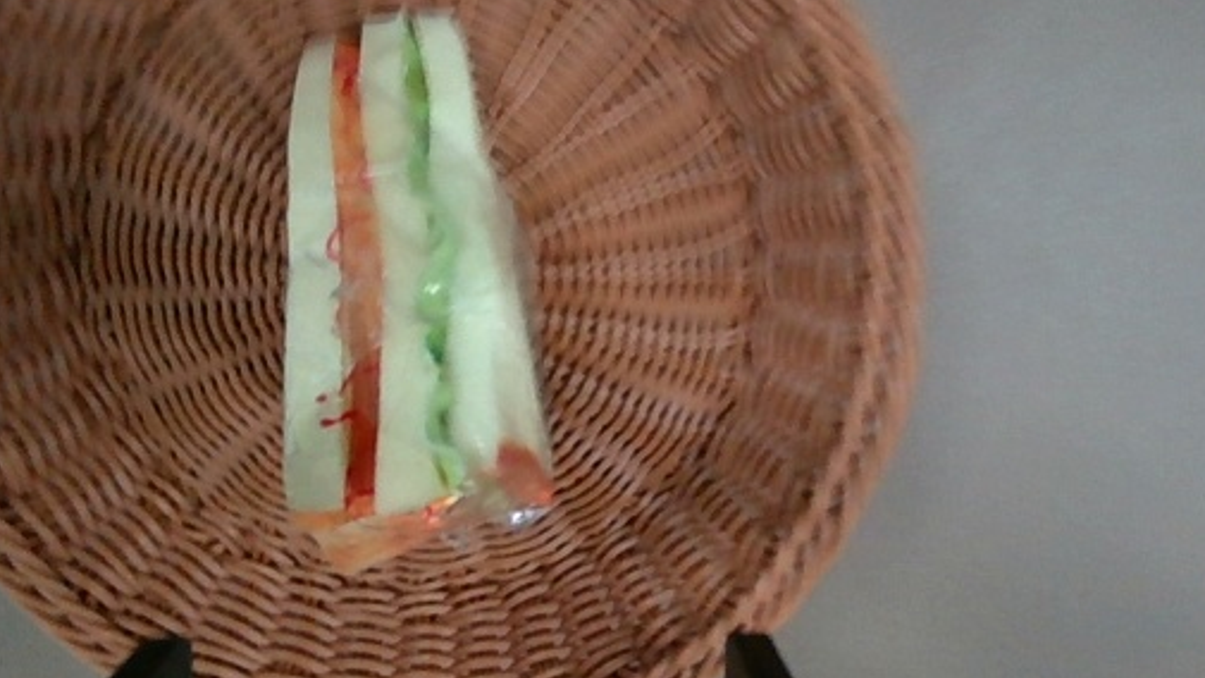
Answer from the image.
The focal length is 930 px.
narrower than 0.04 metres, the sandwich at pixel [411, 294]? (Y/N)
N.
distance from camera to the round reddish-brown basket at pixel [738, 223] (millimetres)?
293 millimetres.
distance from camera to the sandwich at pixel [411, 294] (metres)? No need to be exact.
0.21 metres.
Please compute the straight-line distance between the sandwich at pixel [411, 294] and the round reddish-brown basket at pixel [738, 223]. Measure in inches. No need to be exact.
5 inches.
